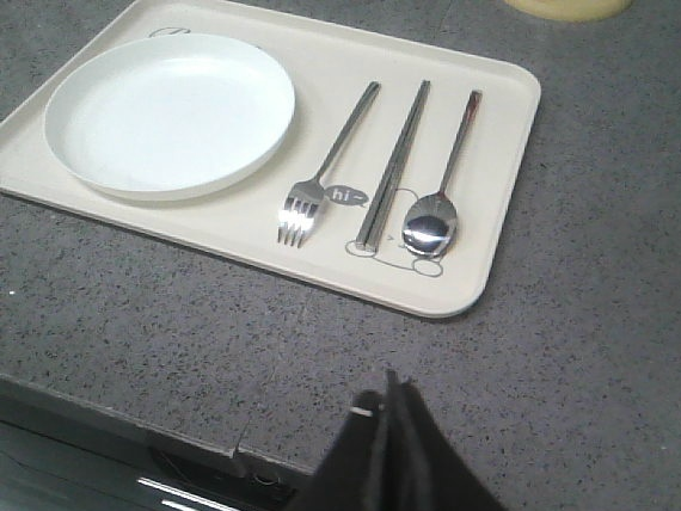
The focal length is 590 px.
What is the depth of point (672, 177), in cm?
44.2
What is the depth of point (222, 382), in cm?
33.7
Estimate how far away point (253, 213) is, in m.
0.410
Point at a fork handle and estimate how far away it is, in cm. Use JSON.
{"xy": [373, 88], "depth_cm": 49.0}
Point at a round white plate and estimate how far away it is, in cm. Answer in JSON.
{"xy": [169, 118], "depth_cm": 46.1}
